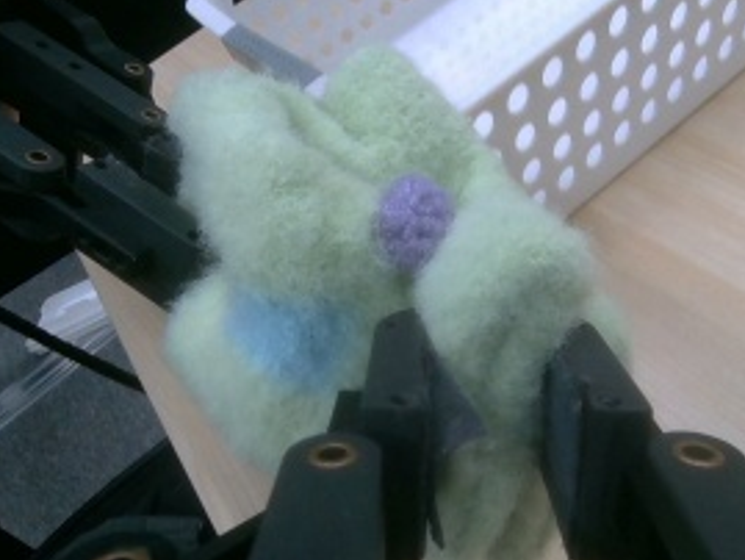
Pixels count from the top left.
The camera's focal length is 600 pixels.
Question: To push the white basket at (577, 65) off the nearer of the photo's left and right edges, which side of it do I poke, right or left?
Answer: left

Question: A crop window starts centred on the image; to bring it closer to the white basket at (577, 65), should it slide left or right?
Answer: right

